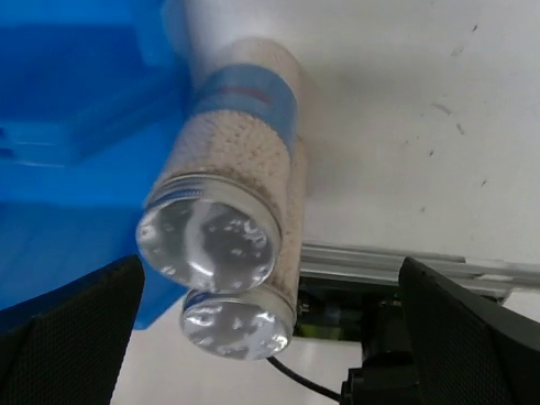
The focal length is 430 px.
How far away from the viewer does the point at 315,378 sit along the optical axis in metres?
0.549

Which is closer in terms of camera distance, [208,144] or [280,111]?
[208,144]

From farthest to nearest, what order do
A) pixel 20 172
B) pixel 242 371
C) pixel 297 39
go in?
pixel 242 371 > pixel 20 172 > pixel 297 39

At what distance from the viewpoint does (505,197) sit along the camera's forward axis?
328 mm

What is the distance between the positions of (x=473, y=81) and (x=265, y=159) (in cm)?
16.6

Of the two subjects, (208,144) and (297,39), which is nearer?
(208,144)

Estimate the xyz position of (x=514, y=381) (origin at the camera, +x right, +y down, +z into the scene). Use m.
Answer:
(0.042, 0.031, 0.070)

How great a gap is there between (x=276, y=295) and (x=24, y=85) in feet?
0.511

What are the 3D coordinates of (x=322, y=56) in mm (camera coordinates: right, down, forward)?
(33, -91, 270)

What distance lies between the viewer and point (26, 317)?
0.302 ft

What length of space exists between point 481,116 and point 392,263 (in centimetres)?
16.1

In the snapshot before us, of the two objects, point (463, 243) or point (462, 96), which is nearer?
point (462, 96)

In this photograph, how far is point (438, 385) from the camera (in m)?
0.107

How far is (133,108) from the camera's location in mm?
216

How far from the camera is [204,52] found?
0.277m

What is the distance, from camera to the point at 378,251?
1.262 ft

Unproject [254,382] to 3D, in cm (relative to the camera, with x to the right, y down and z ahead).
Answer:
(-2.1, 24.5, 57.9)

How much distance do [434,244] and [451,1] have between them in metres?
0.204

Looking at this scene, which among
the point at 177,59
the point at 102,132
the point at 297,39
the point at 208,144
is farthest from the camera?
the point at 297,39

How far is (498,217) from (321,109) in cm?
17.6

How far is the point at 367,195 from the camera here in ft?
1.121

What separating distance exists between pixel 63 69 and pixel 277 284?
15.1 cm

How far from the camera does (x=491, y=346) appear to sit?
0.258ft
